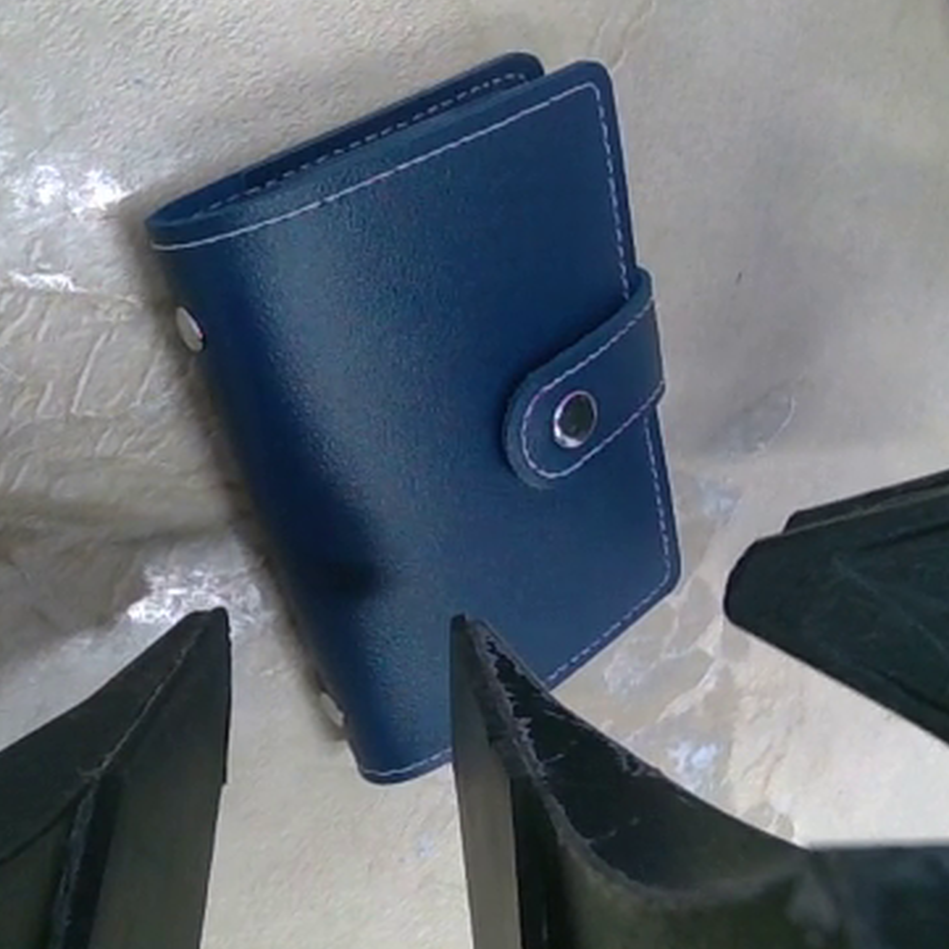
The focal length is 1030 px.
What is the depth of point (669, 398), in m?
0.216
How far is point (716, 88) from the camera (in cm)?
19.9
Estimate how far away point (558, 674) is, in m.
0.190
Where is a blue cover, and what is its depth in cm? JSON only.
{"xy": [403, 287], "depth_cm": 14.7}
